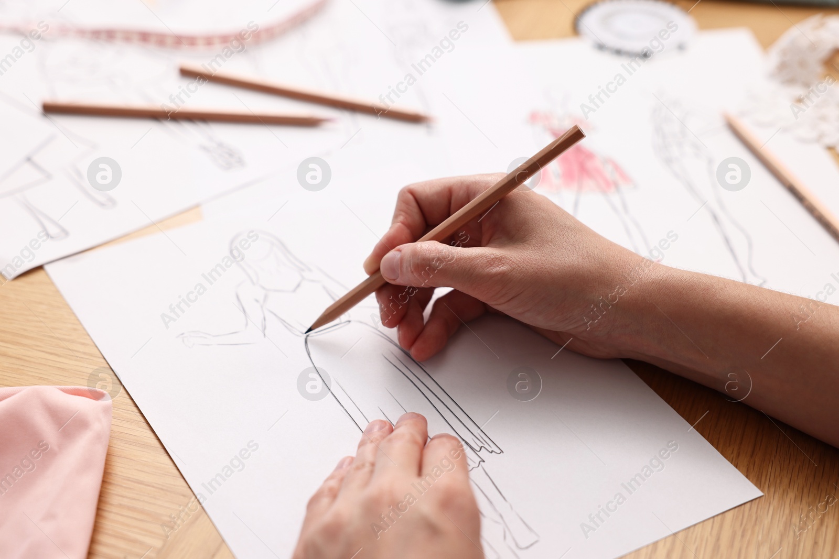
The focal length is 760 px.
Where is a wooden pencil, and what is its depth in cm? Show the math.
Pixel: (181, 113)
Edges: (43, 106), (325, 121)
Span in pixels = √((325 − 43)² + (121 − 106)²) = 282 px
Physical span ≈ 17.0 cm
Distance from the camera = focal length × physical span / span in pixels = 760 × 17.0 / 282 = 45.8 cm
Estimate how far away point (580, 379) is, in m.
0.35
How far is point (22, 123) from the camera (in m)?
0.45
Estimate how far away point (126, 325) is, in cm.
35.9
